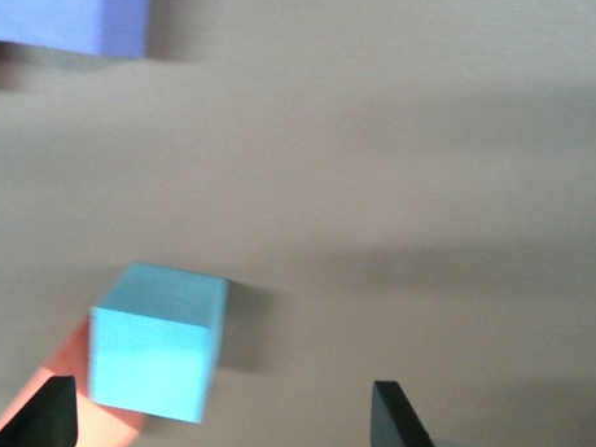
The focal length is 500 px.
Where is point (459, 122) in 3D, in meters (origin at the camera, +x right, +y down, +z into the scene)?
(0.086, -0.054, 0.275)

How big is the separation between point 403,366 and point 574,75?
0.622ft

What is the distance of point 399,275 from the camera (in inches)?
11.92

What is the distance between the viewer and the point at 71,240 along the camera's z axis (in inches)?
11.84

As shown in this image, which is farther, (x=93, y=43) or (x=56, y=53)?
(x=56, y=53)

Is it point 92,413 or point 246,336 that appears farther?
point 246,336

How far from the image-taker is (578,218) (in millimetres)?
290

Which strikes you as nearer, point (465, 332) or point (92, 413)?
point (92, 413)

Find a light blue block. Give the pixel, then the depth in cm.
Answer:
[156, 340], 25.1 cm

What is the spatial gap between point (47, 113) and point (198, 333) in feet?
0.51

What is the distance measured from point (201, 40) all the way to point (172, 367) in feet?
0.57

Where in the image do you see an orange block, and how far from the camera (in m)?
(103, 435), 0.272 m

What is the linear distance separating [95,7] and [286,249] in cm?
16.3

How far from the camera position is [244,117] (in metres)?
0.28

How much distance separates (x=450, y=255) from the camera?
0.979ft

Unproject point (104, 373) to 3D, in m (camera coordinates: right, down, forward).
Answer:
(-0.102, 0.079, 0.257)

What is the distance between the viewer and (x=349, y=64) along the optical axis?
0.27 metres

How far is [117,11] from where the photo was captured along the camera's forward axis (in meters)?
0.22

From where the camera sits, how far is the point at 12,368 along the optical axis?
1.082 ft
